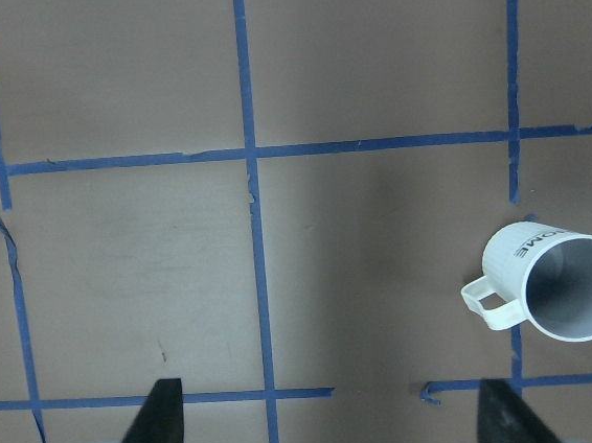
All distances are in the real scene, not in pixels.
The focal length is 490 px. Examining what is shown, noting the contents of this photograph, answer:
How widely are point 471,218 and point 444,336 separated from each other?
0.387 ft

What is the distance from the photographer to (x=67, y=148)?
1.503 ft

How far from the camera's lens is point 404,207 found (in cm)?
45.7

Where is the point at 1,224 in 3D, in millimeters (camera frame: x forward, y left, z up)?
(472, 285, -3)

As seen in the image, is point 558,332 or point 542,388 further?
point 542,388

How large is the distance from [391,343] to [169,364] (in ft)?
0.72

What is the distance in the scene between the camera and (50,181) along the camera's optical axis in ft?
1.52

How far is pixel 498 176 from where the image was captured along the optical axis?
0.45m

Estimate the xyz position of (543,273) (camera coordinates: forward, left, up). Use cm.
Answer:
(46.1, -23.3, -4.9)

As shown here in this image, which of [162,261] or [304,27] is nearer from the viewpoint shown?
[304,27]

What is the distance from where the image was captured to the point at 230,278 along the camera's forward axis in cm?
47.4

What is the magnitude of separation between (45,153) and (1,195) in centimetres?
6.2

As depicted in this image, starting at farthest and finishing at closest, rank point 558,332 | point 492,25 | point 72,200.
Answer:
point 72,200, point 492,25, point 558,332

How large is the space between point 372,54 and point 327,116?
0.07 meters

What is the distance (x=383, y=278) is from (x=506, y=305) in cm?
11.9

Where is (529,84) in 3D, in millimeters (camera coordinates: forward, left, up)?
(434, -209, 123)

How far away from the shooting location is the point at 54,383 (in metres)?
0.50

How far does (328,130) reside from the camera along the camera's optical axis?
447 millimetres

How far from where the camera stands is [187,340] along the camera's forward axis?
1.592 feet

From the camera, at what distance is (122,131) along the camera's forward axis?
0.45 meters

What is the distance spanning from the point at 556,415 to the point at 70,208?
51.7 cm

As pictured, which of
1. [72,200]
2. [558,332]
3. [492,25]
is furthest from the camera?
[72,200]
